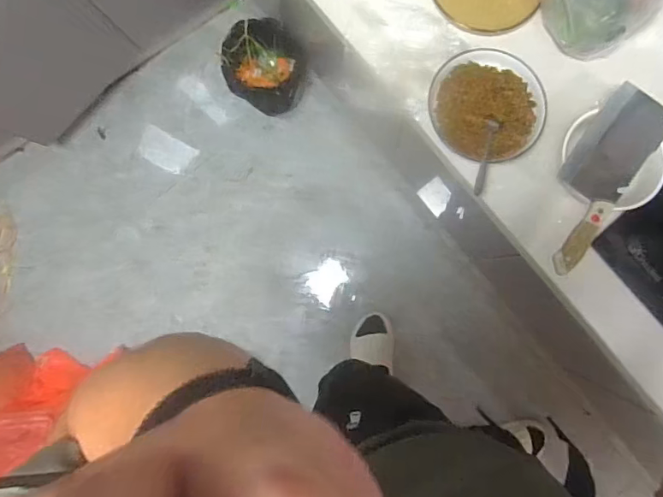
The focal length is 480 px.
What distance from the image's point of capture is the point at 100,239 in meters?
1.77

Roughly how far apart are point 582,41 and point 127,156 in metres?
1.51

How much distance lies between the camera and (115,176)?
1760 millimetres

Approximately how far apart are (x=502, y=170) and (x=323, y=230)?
36.77 inches

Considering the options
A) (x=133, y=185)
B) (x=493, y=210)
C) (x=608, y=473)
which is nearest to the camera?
(x=493, y=210)

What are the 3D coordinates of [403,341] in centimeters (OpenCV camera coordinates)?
(24.7, 30.3, 162.2)

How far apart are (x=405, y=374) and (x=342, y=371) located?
0.56 m

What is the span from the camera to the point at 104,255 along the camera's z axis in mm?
1767

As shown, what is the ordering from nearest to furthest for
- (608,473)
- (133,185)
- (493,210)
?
(493,210) → (608,473) → (133,185)

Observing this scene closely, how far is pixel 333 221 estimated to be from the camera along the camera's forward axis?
163.2 centimetres

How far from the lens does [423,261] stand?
1.65 m

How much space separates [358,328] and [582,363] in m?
0.70

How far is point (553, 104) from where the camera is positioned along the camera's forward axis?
0.81 metres

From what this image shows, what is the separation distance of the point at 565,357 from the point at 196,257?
126.3 centimetres

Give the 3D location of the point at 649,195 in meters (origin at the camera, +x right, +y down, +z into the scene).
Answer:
(0.493, -0.081, 0.690)

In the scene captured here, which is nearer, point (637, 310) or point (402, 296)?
point (637, 310)

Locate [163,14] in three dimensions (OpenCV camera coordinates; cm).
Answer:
(-58.2, -82.5, 168.6)

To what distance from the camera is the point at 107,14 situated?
1630mm

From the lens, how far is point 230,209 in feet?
5.61

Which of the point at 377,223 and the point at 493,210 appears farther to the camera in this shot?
the point at 377,223

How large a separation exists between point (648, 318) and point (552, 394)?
2.836 feet

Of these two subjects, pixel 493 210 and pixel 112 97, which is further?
pixel 112 97

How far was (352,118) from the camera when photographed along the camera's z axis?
166.5 centimetres
